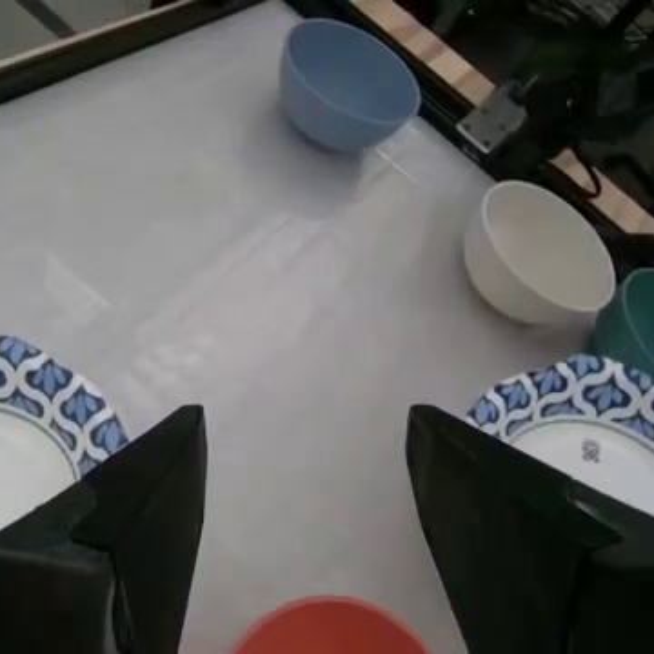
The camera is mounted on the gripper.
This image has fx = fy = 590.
In your own frame, how far and which ways do you need to move to touch the orange bowl located at column 322, row 625? Use a full sentence. Answer: Getting the fingertips onto the orange bowl located at column 322, row 625 requires moving 3.0 centimeters right, 21.9 centimeters down and 16.3 centimeters forward.
